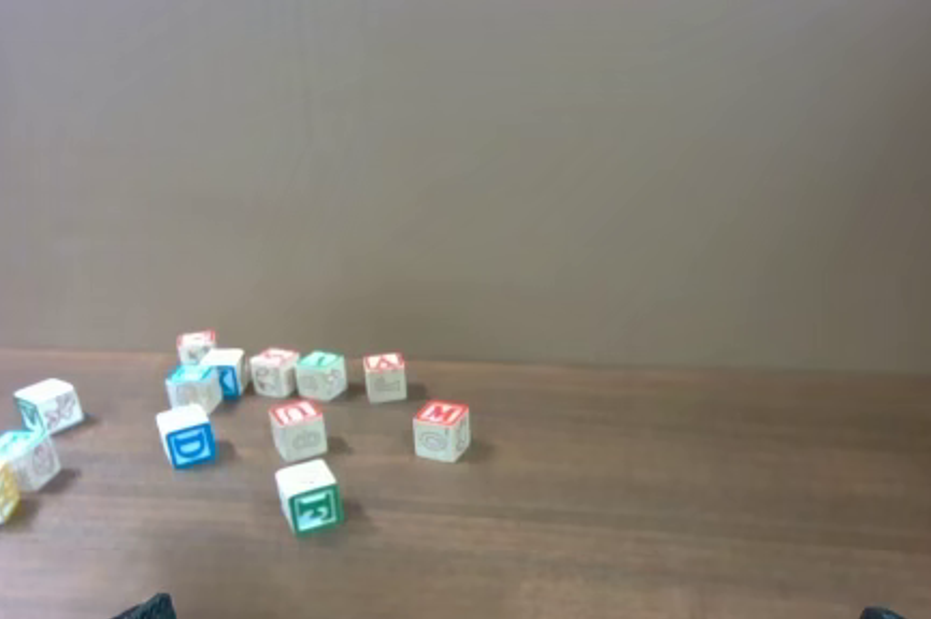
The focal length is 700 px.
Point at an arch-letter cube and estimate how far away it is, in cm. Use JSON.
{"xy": [441, 420], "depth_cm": 48.0}
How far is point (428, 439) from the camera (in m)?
0.486
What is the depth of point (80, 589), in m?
0.368
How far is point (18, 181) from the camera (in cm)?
60.3
